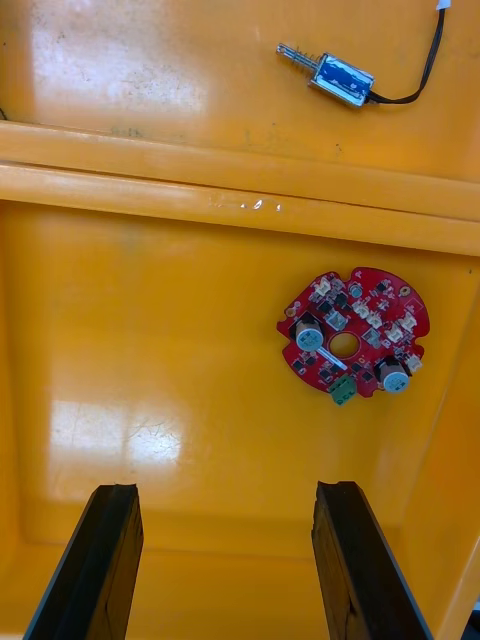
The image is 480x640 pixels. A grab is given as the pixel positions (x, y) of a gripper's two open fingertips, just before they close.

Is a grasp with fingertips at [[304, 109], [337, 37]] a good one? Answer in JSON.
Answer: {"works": true}

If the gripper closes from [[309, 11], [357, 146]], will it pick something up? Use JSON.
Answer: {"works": true}

